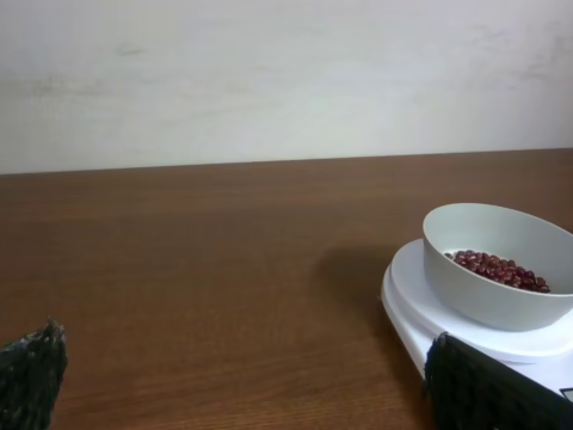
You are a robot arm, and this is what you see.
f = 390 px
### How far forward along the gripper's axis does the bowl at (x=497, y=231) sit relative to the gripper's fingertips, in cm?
approximately 23.0 centimeters

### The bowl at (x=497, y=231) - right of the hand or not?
yes

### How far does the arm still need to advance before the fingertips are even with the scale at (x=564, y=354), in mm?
approximately 132 millimeters

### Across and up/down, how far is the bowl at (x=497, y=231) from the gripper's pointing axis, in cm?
right by 21.6 centimeters and down by 9.0 centimeters

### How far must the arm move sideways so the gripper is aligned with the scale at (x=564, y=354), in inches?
right by 8.7 inches

